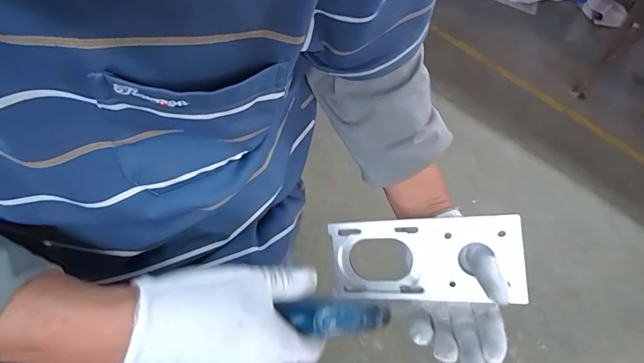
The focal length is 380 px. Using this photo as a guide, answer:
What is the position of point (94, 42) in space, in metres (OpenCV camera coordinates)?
(-0.102, -0.062, 0.168)

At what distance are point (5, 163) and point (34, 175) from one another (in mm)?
14

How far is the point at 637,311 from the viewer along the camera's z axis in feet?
3.171

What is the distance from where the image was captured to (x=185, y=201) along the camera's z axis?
0.269m

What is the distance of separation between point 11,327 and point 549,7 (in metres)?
2.027

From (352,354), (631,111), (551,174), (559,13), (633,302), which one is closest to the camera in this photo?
(352,354)

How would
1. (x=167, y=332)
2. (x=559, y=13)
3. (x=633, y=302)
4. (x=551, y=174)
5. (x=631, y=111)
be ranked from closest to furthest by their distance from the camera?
(x=167, y=332), (x=633, y=302), (x=551, y=174), (x=631, y=111), (x=559, y=13)

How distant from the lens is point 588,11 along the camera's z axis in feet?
5.384

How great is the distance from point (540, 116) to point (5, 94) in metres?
1.504

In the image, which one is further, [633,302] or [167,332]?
[633,302]

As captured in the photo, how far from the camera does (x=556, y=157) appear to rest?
1240 millimetres

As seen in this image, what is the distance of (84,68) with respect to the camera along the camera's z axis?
0.571 ft

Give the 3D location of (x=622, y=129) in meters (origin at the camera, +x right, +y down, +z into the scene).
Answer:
(1.080, -0.187, 1.350)

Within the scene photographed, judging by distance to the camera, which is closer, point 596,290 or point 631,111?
point 596,290

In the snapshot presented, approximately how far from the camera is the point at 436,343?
0.352 meters

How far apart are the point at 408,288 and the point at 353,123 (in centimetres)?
18.9

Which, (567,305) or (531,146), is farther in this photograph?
(531,146)

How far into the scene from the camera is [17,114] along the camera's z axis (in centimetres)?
18.0

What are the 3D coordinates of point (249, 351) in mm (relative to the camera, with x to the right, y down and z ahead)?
(-44, 104, 230)

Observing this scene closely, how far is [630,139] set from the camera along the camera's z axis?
131.4cm

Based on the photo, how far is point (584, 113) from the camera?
1.401 metres

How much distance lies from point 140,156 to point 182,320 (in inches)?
4.07

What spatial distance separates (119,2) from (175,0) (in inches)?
0.87
